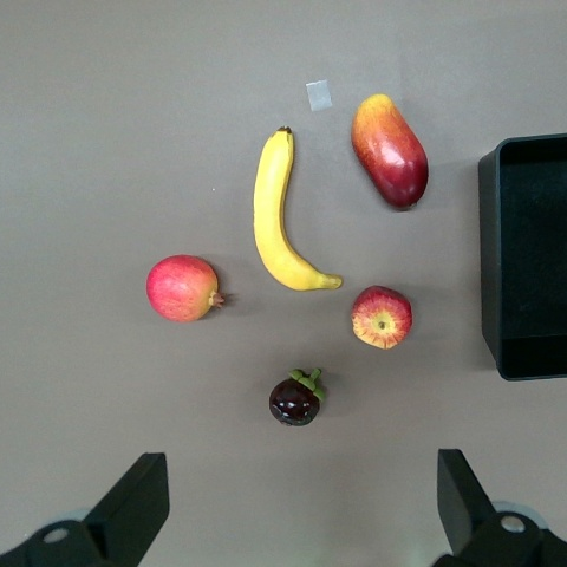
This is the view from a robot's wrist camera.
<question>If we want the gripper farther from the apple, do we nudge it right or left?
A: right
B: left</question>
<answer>B</answer>
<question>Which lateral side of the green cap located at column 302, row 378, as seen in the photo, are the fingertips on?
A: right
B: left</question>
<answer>A</answer>
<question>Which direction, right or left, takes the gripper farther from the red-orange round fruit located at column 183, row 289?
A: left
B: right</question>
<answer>B</answer>
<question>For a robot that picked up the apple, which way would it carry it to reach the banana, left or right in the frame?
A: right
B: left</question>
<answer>B</answer>
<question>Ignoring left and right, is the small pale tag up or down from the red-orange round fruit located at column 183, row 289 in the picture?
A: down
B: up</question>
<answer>B</answer>
